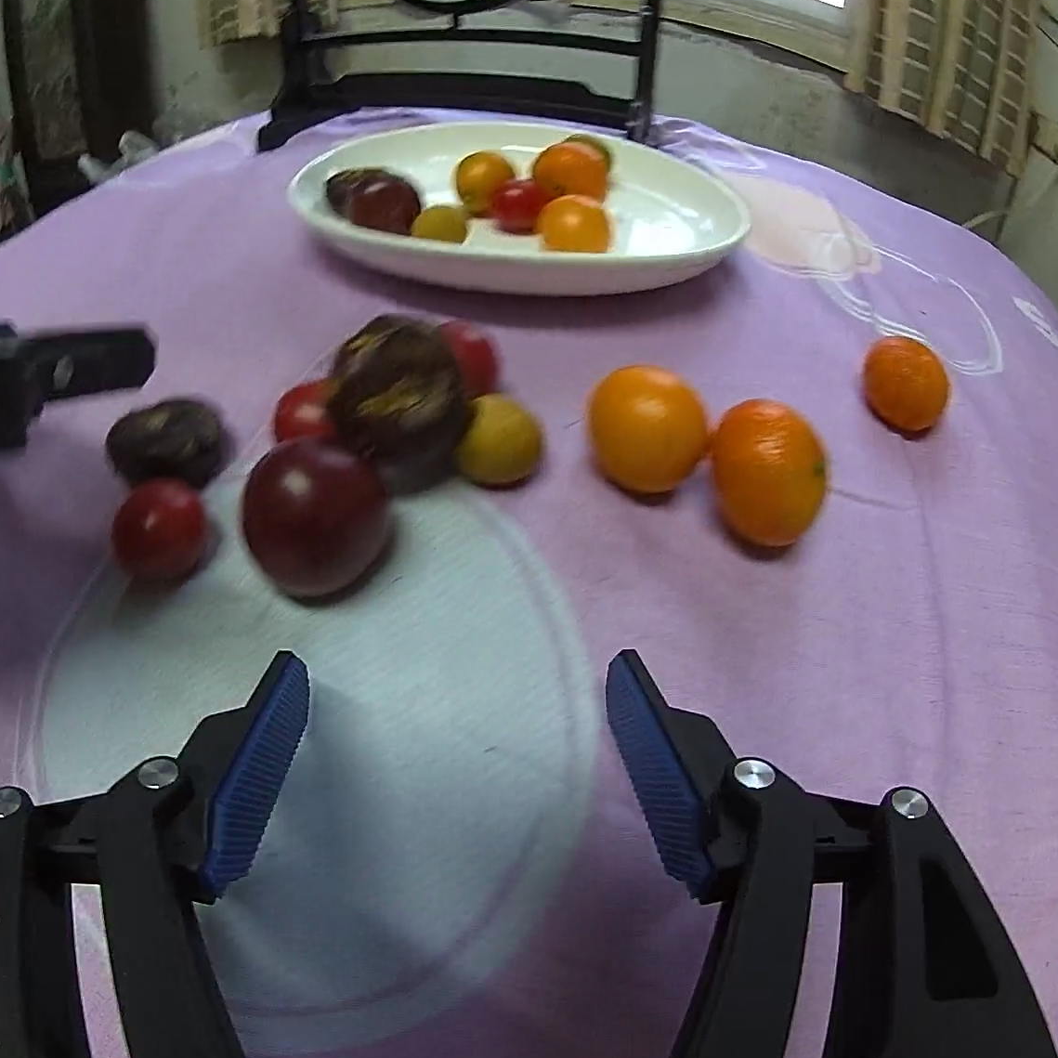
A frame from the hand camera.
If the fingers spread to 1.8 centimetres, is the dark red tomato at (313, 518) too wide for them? Yep.
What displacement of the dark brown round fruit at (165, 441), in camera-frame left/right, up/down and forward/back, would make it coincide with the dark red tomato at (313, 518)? 5.5 centimetres right, then 2.3 centimetres down, then 2.5 centimetres back.
